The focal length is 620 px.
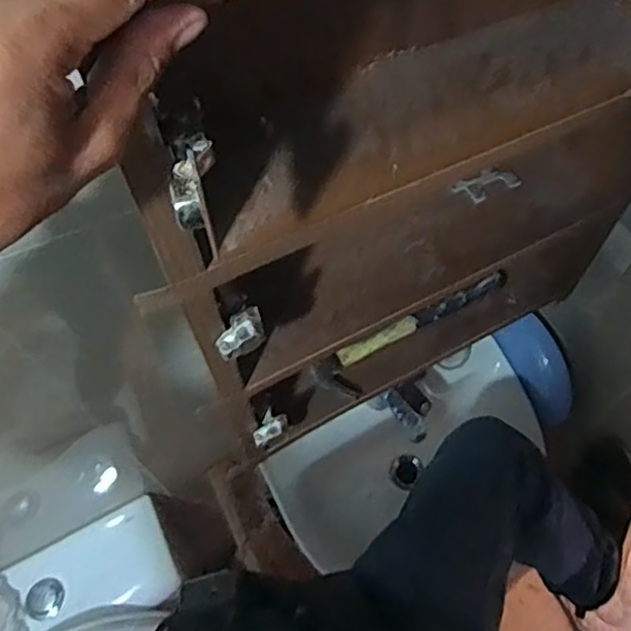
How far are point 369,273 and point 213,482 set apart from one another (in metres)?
0.587

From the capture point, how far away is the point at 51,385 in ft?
4.888

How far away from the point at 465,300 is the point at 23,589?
30.29 inches

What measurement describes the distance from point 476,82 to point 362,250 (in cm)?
22.6

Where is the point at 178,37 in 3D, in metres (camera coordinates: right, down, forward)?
(-0.054, -0.111, 0.240)

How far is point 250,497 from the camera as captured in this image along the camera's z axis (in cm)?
111.2

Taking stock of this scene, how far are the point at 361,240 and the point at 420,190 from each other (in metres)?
0.094

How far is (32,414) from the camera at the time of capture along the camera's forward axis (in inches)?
58.65

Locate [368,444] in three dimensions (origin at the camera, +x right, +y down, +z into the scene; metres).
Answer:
(0.099, 0.219, 1.141)

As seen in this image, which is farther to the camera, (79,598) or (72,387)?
(72,387)

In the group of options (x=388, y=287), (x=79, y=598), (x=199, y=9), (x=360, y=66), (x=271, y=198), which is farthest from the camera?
(x=79, y=598)

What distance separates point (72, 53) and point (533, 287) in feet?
2.399

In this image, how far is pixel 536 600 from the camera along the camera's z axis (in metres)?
1.631

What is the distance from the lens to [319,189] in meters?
0.437

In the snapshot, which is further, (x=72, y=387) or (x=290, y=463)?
(x=72, y=387)

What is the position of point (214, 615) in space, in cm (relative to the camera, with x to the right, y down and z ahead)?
(-7.6, 23.1, 54.5)

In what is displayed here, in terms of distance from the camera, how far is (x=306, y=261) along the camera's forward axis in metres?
0.646

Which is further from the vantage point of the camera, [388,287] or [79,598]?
[79,598]

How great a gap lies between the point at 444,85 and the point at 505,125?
0.202 ft

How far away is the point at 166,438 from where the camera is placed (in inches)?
53.76

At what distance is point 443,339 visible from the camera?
2.783 feet

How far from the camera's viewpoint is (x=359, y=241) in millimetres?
658

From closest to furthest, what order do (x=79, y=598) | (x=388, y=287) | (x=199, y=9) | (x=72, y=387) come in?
(x=199, y=9), (x=388, y=287), (x=79, y=598), (x=72, y=387)
